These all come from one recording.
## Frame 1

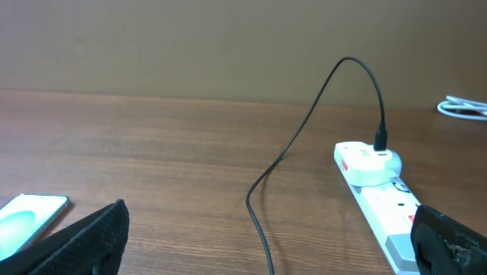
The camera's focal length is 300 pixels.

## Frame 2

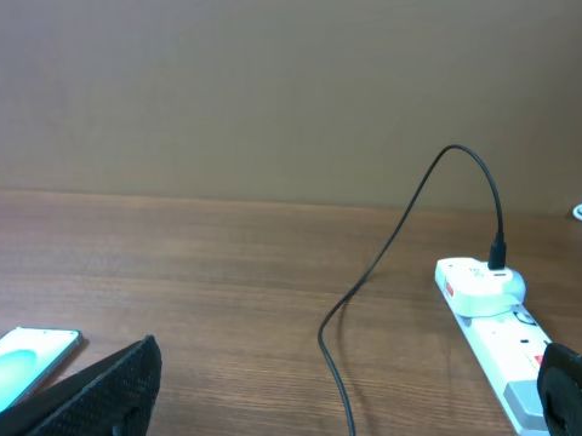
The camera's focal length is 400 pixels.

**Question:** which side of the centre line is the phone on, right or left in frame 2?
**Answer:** Left

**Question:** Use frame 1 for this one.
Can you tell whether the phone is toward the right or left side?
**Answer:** Left

